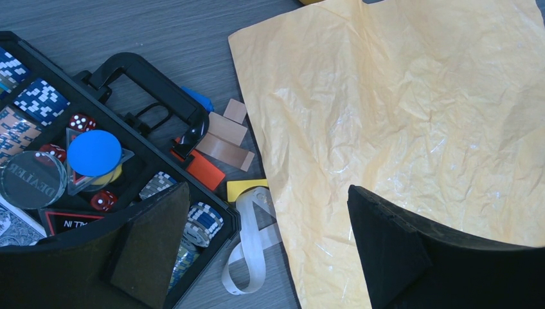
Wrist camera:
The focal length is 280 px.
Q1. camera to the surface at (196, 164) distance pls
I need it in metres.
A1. I'd say 0.340 m.

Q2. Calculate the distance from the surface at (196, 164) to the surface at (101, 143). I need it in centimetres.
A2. I get 10.3 cm.

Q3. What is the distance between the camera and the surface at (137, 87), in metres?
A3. 0.353 m.

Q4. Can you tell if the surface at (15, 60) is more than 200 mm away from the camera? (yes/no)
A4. yes

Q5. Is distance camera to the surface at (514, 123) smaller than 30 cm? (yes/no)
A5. no

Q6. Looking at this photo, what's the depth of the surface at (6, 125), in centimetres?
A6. 26.6 cm or so.

